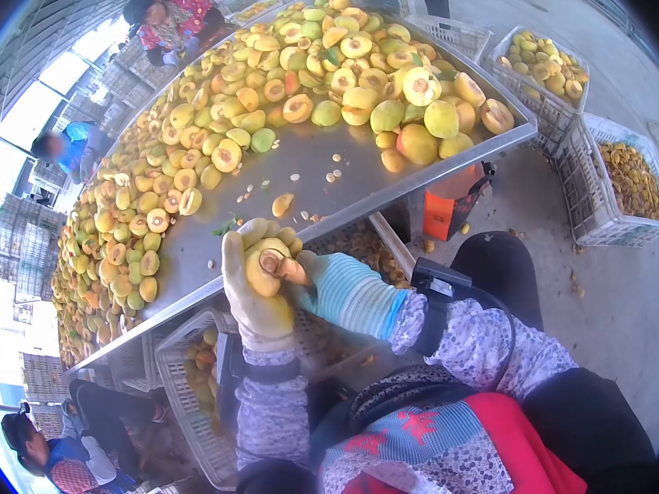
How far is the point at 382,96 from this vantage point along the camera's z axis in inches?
16.46

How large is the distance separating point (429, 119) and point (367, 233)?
0.480 metres

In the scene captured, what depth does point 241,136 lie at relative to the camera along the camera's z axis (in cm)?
47.1

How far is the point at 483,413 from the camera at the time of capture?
0.543 ft

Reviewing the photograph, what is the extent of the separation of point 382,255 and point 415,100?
1.541 ft

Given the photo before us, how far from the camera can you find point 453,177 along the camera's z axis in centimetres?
63.6

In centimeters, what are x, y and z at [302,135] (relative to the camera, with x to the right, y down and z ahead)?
(-5.4, -22.6, 47.8)

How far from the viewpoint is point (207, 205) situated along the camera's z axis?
53.0 cm

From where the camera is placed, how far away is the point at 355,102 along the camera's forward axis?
15.65 inches

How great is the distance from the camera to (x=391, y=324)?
0.784 feet

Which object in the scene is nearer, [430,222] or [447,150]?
[447,150]

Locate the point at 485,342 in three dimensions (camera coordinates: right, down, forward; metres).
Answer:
(0.159, 0.096, 0.209)

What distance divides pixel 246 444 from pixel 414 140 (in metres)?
0.496

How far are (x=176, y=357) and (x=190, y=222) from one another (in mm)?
529

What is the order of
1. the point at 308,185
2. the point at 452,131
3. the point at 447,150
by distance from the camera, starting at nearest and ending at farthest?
the point at 452,131 → the point at 447,150 → the point at 308,185

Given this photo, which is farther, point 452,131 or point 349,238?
point 349,238

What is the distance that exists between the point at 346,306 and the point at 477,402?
6.97 inches

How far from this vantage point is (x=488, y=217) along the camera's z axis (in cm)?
69.3

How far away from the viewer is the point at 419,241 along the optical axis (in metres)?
0.728

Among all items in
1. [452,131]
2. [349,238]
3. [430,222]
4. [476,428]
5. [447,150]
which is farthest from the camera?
[349,238]

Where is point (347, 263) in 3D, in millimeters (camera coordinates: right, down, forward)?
(19, 18, 278)

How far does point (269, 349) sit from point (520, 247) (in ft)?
1.094
